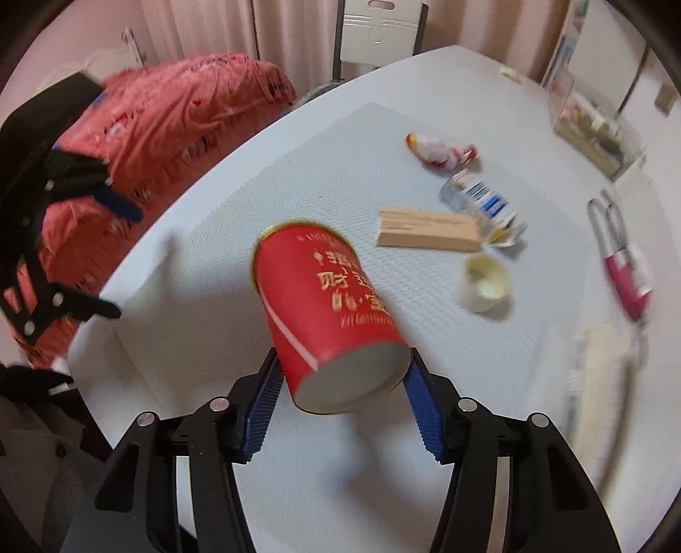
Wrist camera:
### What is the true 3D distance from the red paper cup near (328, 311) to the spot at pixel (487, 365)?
14.6 centimeters

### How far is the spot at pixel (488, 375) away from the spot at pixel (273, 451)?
16.3 centimeters

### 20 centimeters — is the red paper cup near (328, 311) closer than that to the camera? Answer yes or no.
yes

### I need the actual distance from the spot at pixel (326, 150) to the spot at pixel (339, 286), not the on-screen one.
21.5 centimeters

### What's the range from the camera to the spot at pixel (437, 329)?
18.1 centimeters

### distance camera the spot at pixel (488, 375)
16.6 centimeters

